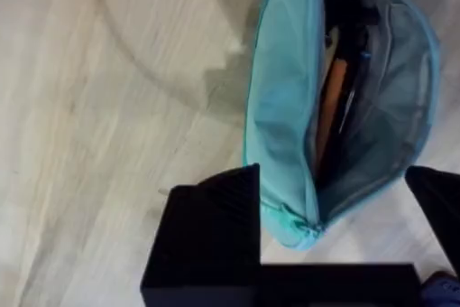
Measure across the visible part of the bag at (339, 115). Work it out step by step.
Actual size ≈ 12.4 cm
Opposite edges: (247, 103), (428, 128)
Size in pixels = √((428 - 247)² + (128 - 103)²) = 183 px
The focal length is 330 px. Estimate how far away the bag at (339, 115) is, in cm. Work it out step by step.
Depth = focal length × actual size / size in pixels = 330 × 12.4 / 183 = 22.4 cm
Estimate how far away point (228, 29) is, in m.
0.265
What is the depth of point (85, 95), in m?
0.292
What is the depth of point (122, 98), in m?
0.293
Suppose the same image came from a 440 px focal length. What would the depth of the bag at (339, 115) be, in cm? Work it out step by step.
Depth = focal length × actual size / size in pixels = 440 × 12.4 / 183 = 29.8 cm
